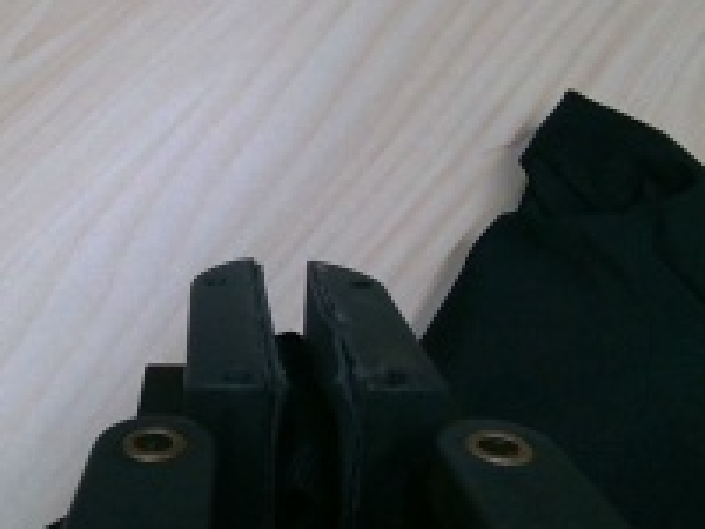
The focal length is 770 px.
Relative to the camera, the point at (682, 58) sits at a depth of 251 mm.
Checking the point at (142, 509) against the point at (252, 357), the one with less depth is the point at (142, 509).
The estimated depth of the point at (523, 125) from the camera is 235 mm.
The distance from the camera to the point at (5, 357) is 187 mm.
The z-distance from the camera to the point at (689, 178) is 227 mm.
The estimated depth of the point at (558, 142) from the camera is 227 mm.
